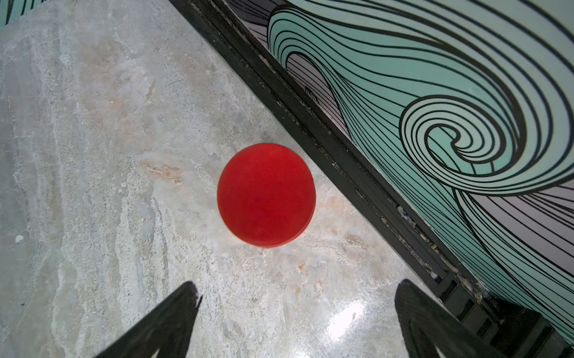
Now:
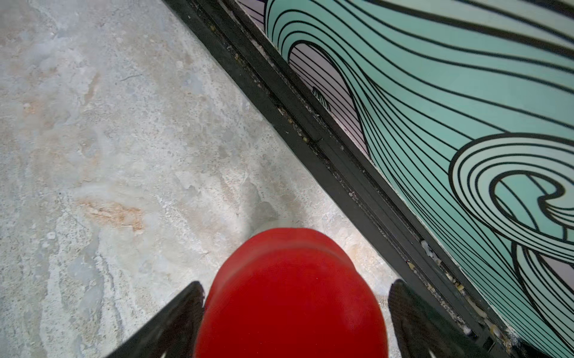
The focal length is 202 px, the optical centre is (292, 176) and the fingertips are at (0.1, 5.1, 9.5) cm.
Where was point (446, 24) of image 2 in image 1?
[371, 32]
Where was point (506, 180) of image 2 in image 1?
[431, 134]
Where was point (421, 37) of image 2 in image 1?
[361, 41]
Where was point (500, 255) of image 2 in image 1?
[450, 205]
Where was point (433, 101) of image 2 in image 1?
[377, 83]
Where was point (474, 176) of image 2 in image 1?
[414, 136]
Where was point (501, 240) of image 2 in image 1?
[446, 189]
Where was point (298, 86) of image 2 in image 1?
[294, 86]
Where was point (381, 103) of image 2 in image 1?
[349, 91]
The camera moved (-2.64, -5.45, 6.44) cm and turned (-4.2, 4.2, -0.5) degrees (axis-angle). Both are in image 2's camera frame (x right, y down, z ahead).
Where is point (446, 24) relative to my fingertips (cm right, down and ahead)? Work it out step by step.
Match in image 1: (371, 32)
Lens distortion: small
Without the rotation = (371, 32) rotated by (4.2, -4.2, 0.5) degrees = (360, 13)
Shift in x = 360 - 446 = -86 px
Pixels from centre = 360 - 292 = 68 px
Depth = (focal length * move right - pixels from centre * move ahead) / shift = (202 * (-2.64) - 68 * 6.44) / (-86) = (-533.28 - 437.92) / (-86) = -971.2 / (-86) = 11.3 cm
Right of the camera ~ 8.6 cm
Down from the camera ~ -8.0 cm
Offset = (right, down, depth) - fingertips = (8.6, -8.0, 11.3) - (0.1, 5.1, 9.5) = (8.5, -13.1, 1.8) cm
Between the fingers? no
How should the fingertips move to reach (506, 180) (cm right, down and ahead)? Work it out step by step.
Match in image 1: (431, 134)
Lens distortion: small
Without the rotation = (431, 134) rotated by (4.2, -4.2, 0.5) degrees = (413, 122)
Shift in x = 413 - 506 = -93 px
Pixels from centre = 413 - 292 = 121 px
Depth = (focal length * move right - pixels from centre * move ahead) / shift = (202 * (-2.64) - 121 * 6.44) / (-93) = (-533.28 - 779.24) / (-93) = -1312.52 / (-93) = 14.1 cm
Right of the camera = (x - centre x) * depth / focal length = (506 - 292) * 14.1 / 202 = 14.9 cm
Down from the camera = (y - centre y) * depth / focal length = (180 - 176) * 14.1 / 202 = 0.3 cm
Offset = (right, down, depth) - fingertips = (14.9, 0.3, 14.1) - (0.1, 5.1, 9.5) = (14.8, -4.8, 4.6) cm
Between the fingers? no
